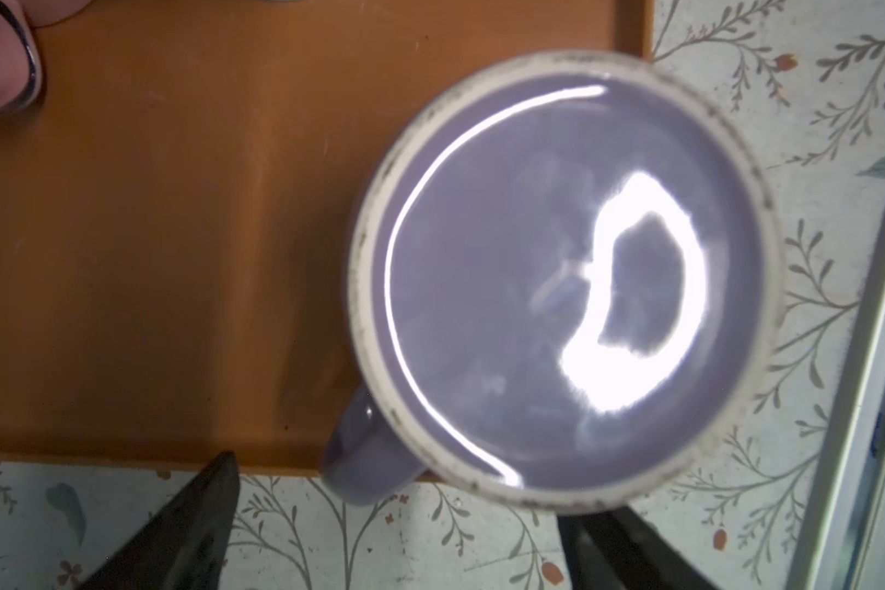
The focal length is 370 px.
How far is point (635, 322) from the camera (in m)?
0.063
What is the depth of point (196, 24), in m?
0.147
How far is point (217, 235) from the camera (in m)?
0.151
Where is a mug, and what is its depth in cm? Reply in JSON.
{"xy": [563, 269], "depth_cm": 6.3}
